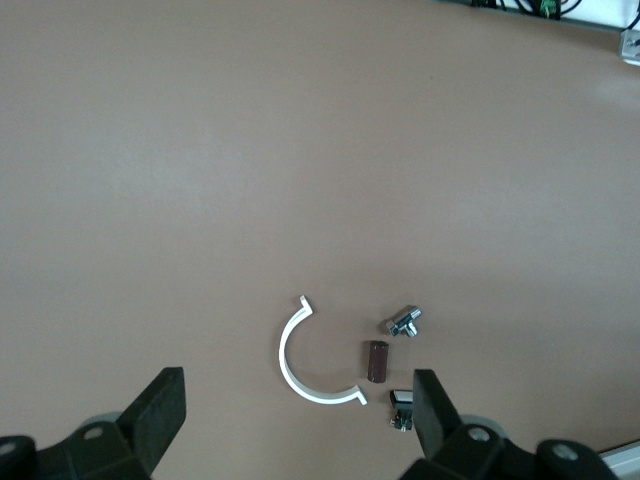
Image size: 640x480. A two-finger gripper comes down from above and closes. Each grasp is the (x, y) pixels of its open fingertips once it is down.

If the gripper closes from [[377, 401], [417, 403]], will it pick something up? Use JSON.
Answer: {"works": true}

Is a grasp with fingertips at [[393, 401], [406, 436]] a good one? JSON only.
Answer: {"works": false, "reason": "finger_hits_object"}

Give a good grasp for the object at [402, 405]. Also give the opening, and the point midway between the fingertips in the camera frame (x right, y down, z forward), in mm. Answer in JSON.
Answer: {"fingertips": [[399, 388], [399, 432]], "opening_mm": 76, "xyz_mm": [126, 275, 639]}

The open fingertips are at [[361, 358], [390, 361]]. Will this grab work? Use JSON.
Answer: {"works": true}

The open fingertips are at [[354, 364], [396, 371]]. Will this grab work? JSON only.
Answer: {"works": true}

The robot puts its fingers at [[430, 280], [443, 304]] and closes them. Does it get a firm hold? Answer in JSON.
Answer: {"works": false, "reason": "misses"}

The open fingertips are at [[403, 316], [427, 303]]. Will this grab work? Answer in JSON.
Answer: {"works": false, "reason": "finger_hits_object"}

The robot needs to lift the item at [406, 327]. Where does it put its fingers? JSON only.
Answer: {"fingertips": [[396, 308], [415, 338]]}

